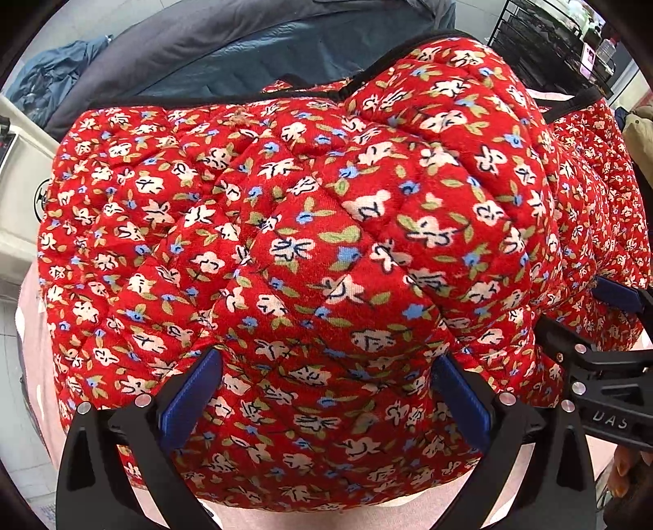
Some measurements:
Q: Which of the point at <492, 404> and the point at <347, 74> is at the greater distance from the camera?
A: The point at <347, 74>.
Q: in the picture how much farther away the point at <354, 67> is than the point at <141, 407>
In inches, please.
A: 17.9 inches.
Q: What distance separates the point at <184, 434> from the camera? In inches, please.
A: 2.5 inches.
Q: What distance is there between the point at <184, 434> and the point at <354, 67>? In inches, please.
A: 30.3 inches.
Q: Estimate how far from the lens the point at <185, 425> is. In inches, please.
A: 2.6 inches.
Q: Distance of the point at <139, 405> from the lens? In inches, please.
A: 2.2 inches.
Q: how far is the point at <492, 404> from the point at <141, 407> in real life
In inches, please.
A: 4.5 inches.
